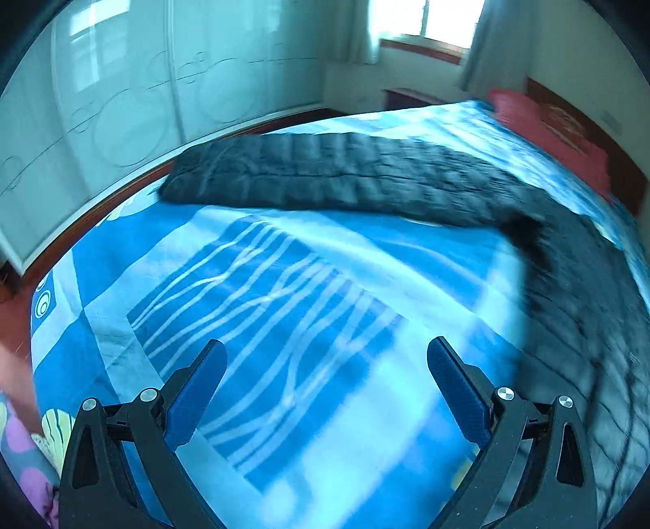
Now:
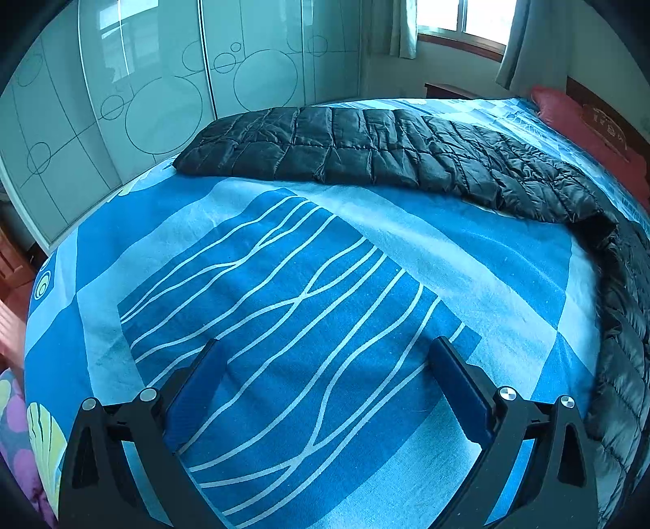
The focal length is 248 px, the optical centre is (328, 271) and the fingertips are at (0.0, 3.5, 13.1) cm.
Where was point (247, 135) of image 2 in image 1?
[218, 165]
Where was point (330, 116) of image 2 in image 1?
[290, 144]
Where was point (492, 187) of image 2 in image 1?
[420, 203]
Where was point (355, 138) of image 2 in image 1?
[310, 166]
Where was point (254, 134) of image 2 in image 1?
[225, 164]
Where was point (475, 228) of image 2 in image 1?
[404, 239]
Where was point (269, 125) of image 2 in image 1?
[237, 156]
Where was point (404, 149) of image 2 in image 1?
[349, 174]
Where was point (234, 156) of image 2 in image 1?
[209, 186]
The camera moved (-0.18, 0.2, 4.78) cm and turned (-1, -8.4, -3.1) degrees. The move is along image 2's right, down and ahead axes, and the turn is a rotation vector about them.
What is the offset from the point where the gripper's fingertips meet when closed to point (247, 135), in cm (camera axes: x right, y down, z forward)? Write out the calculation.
Match in image 1: (218, 165)
Lens distortion: too large to triangulate
Estimated depth ≈ 19.7 cm
Right of the camera ≈ -7.6 cm
Down from the camera ≈ -12.7 cm
Offset = (right, down, depth) − fingertips = (-7.6, -12.7, 19.7) − (0.0, 3.5, 13.1) = (-7.6, -16.2, 6.6) cm
Between the fingers? no
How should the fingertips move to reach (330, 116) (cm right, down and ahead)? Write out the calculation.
Match in image 1: (290, 144)
Lens distortion: too large to triangulate
Estimated depth ≈ 22.4 cm
Right of the camera ≈ 0.2 cm
Down from the camera ≈ -16.2 cm
Offset = (right, down, depth) − fingertips = (0.2, -16.2, 22.4) − (0.0, 3.5, 13.1) = (0.2, -19.7, 9.3) cm
Between the fingers? no
